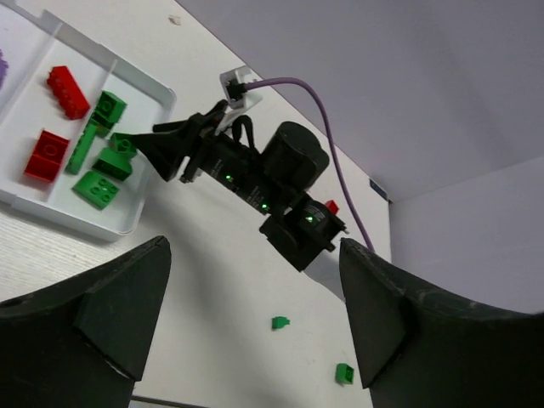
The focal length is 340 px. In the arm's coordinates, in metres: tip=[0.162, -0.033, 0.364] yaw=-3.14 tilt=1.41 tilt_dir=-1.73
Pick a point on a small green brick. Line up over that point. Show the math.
Small green brick: pixel (93, 187)
Going straight down, the gripper lands at: (42, 319)
Error right in the image ≈ 0.010 m
Error up in the image ≈ 0.165 m
Image right, in the arm's axes = (cos(yaw), sin(yaw)) = (cos(-3.14), sin(-3.14)) = (-1.000, -0.002)
Image up, in the arm's axes = (-sin(yaw), cos(yaw)) = (0.002, -1.000)
Move = error right × image right + error up × image up = 0.010 × (-1.000, -0.002) + 0.165 × (0.002, -1.000) = (-0.010, -0.165) m
New position = tip + move = (0.162, -0.033) + (-0.010, -0.165) = (0.152, -0.198) m
Length of the move = √((-0.010)² + (-0.165)²) = 0.165 m
Lined up before moving (within 0.02 m)? 0.165 ≥ 0.02, so no
